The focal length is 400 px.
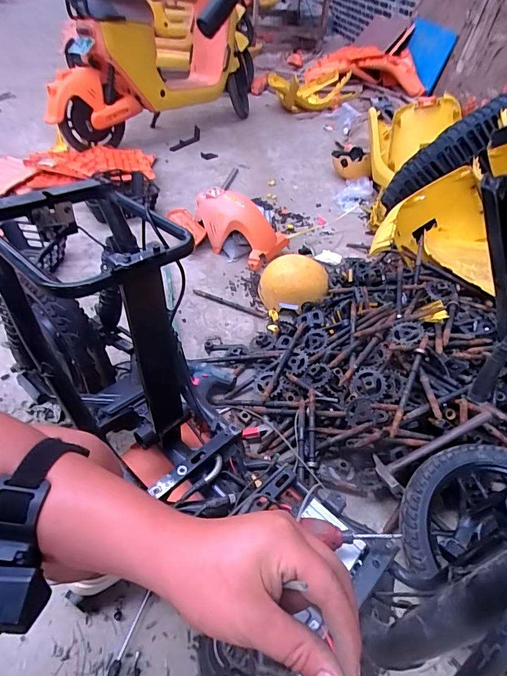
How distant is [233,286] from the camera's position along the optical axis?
1.446 meters

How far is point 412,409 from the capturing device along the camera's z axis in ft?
3.015

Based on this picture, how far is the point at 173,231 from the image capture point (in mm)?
567

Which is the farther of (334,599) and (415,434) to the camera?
(415,434)

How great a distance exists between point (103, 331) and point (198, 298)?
1.597 ft

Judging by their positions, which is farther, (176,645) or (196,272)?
(196,272)

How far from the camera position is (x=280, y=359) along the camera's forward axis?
1.108m

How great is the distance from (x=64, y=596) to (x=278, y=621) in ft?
2.292

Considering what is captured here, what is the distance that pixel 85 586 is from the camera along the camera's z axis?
2.290ft

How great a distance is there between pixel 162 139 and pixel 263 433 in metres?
2.320

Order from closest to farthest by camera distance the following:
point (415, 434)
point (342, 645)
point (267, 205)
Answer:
point (342, 645)
point (415, 434)
point (267, 205)

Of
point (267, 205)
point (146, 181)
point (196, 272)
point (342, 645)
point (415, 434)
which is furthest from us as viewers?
point (267, 205)

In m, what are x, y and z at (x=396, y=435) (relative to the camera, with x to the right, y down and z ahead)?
(0.330, 0.226, 0.915)

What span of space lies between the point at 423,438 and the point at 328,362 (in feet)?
0.967

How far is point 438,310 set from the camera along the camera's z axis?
113.0 cm

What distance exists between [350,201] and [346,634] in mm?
2076

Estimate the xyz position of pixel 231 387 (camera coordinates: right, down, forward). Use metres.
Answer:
(-0.061, 0.135, 1.072)

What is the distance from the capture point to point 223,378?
1.067 meters

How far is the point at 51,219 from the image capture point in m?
0.606

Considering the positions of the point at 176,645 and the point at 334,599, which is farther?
the point at 176,645

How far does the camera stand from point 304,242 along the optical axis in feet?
5.473

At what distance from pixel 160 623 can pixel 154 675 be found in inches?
2.83

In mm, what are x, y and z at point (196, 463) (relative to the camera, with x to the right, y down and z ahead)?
(-93, 202, 637)
